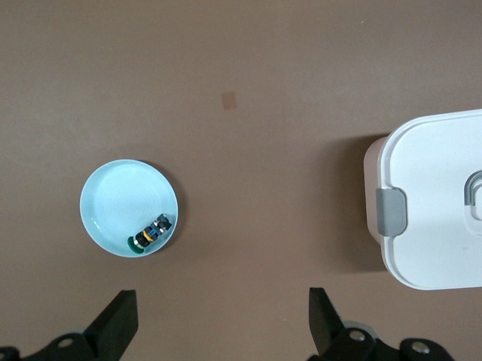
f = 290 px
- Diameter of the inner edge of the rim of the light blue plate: 17.3 centimeters
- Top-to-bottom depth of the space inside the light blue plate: 1.5 centimeters
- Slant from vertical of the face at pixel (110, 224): 88 deg
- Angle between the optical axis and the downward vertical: 7 deg
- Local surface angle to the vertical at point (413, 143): 89 deg
